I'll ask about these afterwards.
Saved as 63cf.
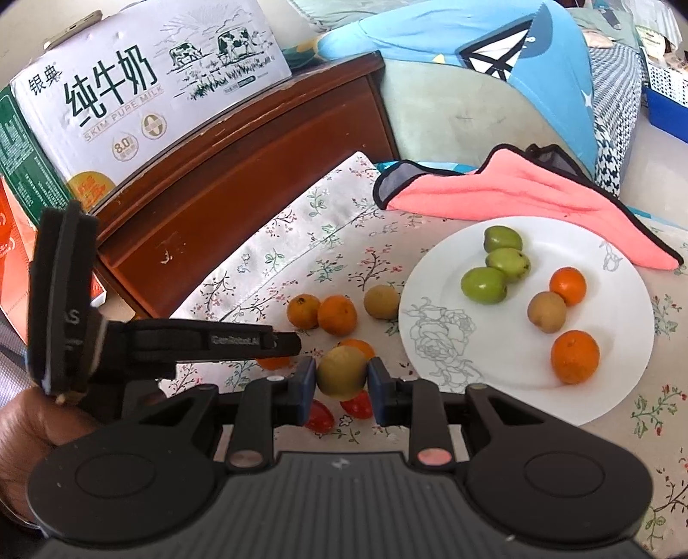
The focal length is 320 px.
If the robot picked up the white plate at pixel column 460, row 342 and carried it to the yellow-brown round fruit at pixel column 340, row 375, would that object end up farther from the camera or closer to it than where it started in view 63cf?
closer

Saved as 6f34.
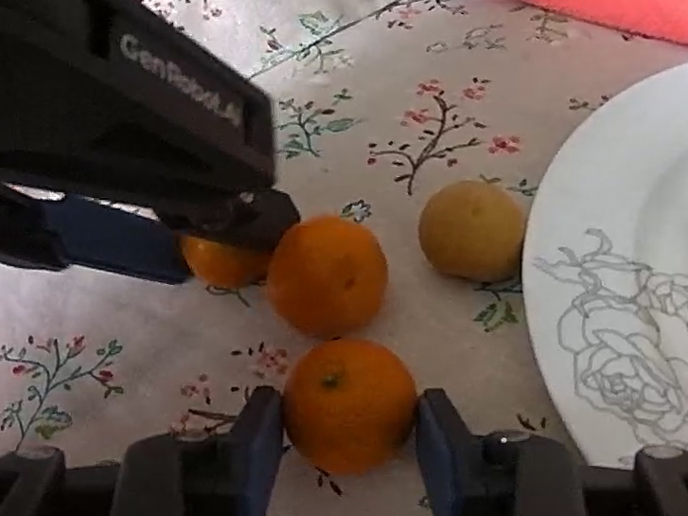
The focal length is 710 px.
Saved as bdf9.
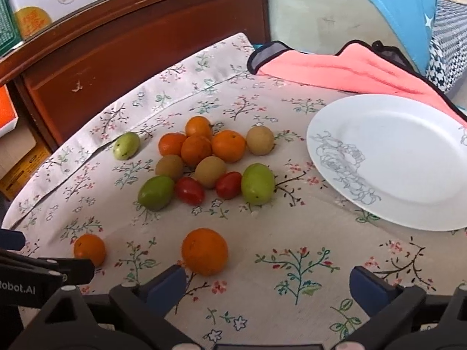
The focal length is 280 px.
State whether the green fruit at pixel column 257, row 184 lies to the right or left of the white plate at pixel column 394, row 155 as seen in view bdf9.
left

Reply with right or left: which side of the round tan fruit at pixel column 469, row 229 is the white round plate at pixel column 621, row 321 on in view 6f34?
right

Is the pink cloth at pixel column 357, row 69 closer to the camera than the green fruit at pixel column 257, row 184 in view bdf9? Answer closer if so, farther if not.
farther

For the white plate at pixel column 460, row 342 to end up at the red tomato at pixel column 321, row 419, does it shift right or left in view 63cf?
left

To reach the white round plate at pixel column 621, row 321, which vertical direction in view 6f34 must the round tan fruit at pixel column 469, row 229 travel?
down

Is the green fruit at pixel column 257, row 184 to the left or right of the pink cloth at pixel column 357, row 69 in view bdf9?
left

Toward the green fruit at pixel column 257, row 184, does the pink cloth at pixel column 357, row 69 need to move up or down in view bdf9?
down

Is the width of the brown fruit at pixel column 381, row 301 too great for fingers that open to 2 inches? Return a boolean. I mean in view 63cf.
false

